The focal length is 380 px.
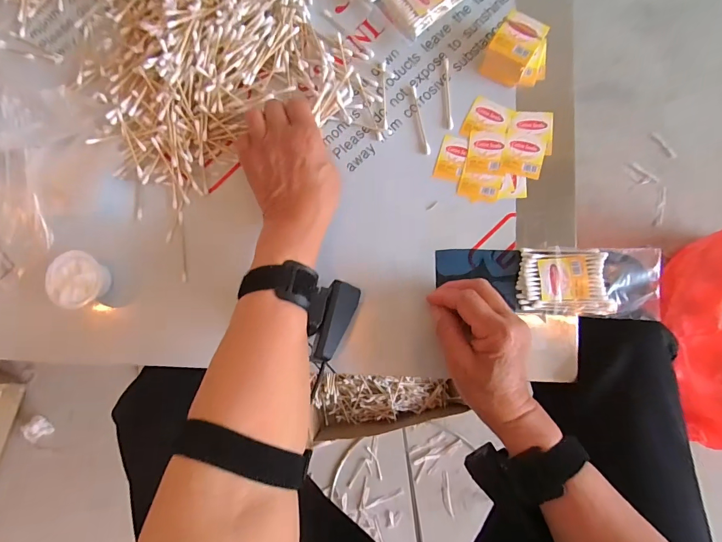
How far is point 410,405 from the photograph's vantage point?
30.08 inches

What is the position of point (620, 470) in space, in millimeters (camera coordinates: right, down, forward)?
(228, 175, 336)

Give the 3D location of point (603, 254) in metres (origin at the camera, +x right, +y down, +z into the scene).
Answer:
(0.226, -0.016, 0.357)

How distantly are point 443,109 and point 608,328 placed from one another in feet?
0.87

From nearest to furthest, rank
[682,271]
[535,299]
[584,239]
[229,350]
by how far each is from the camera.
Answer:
[229,350]
[535,299]
[682,271]
[584,239]

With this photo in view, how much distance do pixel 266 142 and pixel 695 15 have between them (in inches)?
42.30

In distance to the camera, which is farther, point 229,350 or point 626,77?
point 626,77

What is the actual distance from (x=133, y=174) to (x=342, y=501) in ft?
2.35

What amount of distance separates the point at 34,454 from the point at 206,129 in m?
0.99

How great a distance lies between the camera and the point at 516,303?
365 millimetres

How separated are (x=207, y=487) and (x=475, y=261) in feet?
0.93

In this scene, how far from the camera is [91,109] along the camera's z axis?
395 millimetres

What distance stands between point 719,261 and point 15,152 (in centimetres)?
99.3

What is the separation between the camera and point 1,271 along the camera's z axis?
1.285 feet

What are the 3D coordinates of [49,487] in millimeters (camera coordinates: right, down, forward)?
(-785, 546, 964)

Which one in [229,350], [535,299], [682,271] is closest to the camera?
[229,350]

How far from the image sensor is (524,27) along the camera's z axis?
359 mm

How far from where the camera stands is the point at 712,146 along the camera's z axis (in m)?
0.87

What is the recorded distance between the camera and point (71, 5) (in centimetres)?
41.6

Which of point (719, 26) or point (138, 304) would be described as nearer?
point (138, 304)

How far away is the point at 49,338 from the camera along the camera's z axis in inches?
15.78

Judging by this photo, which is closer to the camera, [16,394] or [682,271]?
[682,271]

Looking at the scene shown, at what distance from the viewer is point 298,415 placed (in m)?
0.26
